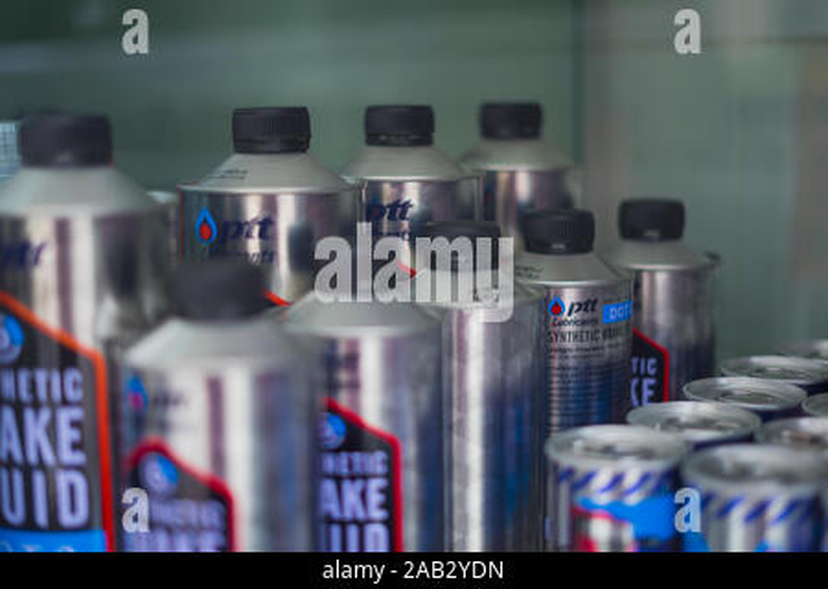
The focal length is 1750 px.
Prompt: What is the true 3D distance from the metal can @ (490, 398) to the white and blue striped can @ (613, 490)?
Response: roughly 9 centimeters

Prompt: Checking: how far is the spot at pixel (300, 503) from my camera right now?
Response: Maybe 67 centimeters.

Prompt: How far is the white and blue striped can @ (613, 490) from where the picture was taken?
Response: 69 centimeters or so.

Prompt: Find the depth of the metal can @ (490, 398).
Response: The depth is 77 centimeters.

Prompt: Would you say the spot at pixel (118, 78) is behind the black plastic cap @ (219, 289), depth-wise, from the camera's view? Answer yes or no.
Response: yes

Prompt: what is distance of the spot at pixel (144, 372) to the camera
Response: About 65 centimeters from the camera.

